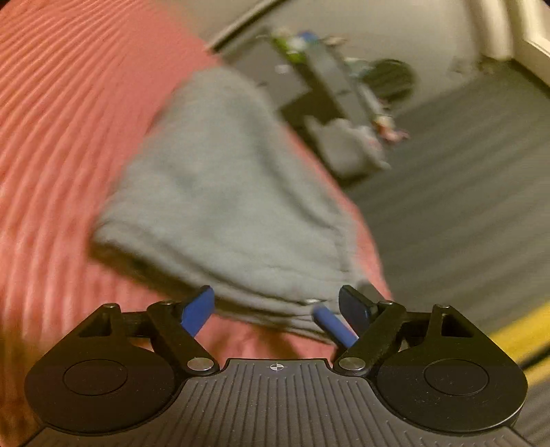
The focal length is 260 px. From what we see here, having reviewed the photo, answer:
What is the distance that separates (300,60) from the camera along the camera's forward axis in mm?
1338

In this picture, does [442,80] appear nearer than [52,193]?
No

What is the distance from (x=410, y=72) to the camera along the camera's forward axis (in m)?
1.516

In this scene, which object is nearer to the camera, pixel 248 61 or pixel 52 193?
pixel 52 193

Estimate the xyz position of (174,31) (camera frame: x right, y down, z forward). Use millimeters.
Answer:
(-172, -345, 327)

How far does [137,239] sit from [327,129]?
58.36 inches

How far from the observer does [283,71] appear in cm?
122.6

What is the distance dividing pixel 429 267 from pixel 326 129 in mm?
986

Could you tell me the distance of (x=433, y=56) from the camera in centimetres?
137.7

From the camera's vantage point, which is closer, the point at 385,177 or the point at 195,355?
the point at 195,355

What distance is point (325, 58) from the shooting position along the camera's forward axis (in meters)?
1.221

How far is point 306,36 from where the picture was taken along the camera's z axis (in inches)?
51.36

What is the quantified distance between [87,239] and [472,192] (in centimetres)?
171.1

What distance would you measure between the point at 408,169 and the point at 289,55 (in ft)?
3.510

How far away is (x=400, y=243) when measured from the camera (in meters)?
1.410

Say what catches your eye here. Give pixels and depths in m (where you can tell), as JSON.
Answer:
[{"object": "grey pants", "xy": [226, 192]}, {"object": "dark dresser", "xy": [323, 79], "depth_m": 1.293}, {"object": "red bedspread", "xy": [62, 144], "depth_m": 0.134}, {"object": "round fan", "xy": [392, 80], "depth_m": 1.577}]

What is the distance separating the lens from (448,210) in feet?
4.210

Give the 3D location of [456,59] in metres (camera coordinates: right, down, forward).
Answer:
(1.483, -1.388, 1.353)
